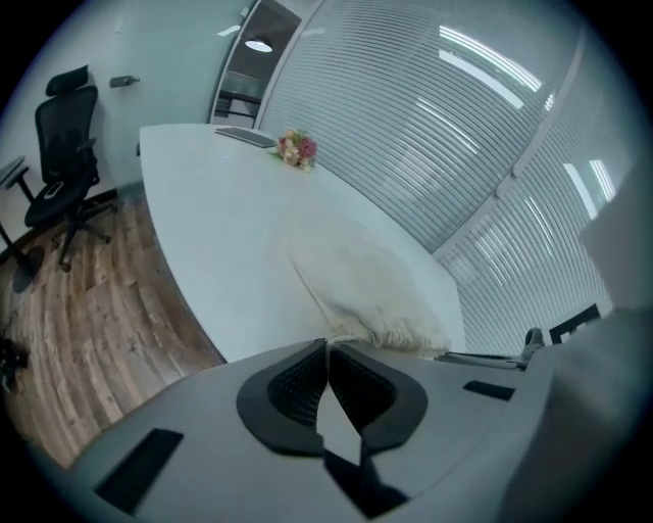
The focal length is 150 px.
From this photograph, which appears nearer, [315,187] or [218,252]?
[218,252]

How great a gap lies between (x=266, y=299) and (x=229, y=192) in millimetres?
193

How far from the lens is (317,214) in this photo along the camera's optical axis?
0.974ft

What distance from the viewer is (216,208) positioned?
0.180 m

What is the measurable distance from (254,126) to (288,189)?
0.816 meters

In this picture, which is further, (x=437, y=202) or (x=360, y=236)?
(x=437, y=202)

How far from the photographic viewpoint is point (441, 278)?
42.3 centimetres

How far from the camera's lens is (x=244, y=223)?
7.42 inches

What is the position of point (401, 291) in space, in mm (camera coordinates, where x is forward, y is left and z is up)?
(251, -133, -50)

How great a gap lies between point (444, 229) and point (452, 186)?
151 mm

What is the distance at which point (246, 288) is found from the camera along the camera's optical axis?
138 mm

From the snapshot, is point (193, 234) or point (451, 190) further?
point (451, 190)

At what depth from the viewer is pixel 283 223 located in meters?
0.227

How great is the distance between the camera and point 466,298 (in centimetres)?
48.4

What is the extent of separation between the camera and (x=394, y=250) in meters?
0.351

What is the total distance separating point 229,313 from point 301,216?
0.653 feet

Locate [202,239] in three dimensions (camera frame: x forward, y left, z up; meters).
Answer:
(0.143, 0.136, 0.026)

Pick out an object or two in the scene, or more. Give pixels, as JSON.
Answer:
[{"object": "office chair", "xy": [59, 143]}, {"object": "bag", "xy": [352, 280]}]
